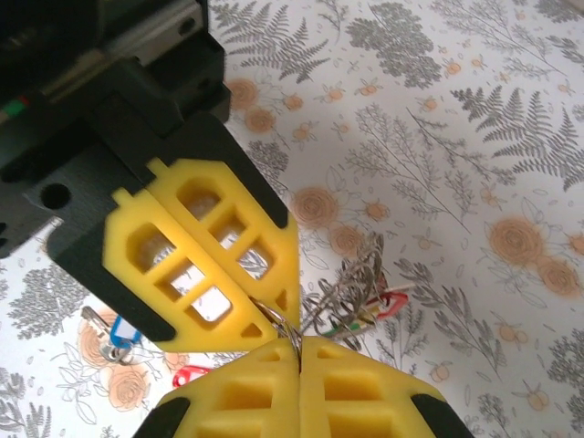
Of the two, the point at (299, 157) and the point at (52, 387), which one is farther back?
the point at (299, 157)

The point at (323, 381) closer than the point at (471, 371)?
yep

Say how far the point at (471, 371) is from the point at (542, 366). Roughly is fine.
54 millimeters

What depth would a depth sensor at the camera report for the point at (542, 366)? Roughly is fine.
261 millimeters

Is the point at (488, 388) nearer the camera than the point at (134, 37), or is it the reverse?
the point at (134, 37)

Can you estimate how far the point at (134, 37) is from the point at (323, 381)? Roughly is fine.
98 millimeters

